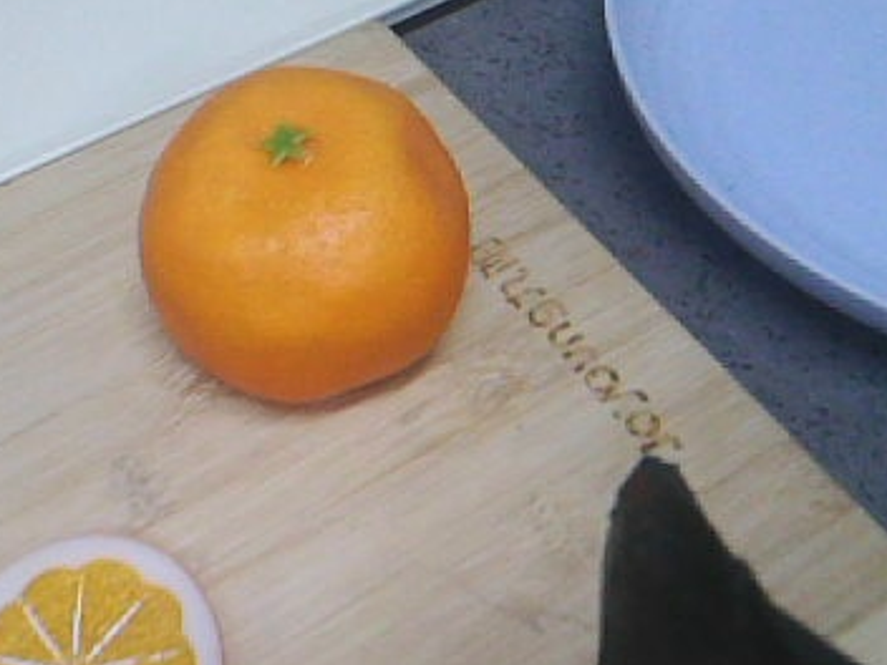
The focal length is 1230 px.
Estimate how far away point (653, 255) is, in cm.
32.3
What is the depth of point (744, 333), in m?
0.306
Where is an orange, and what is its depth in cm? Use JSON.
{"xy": [306, 210], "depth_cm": 25.6}
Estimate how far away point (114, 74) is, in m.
0.373
